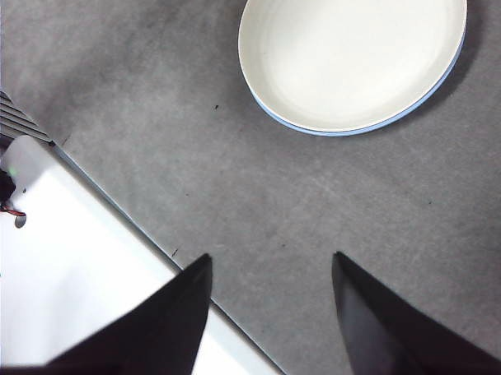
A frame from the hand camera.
Estimate how much forward motion is left before the fingertips come level with the white plate at x=354, y=49. (Unit: centimetres) Round it. approx. 26 cm
Does reaching the white plate at x=354, y=49 mean moving the hand left or right? right
